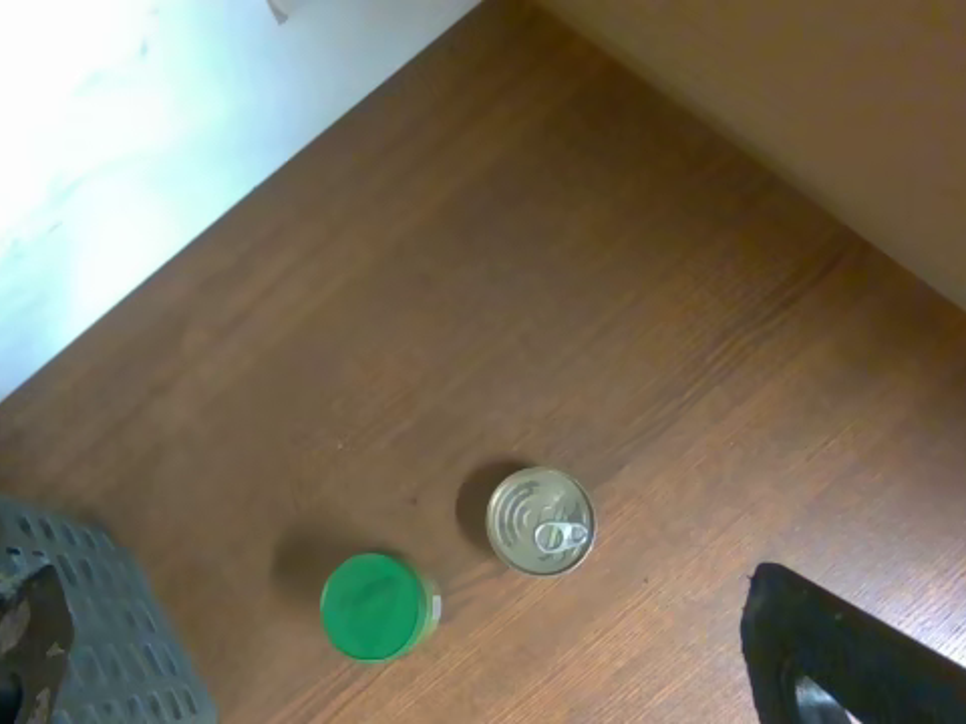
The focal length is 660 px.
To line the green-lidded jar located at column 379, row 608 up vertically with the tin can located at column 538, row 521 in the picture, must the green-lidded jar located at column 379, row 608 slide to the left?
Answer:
no
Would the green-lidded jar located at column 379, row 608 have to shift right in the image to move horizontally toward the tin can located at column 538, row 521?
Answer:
yes
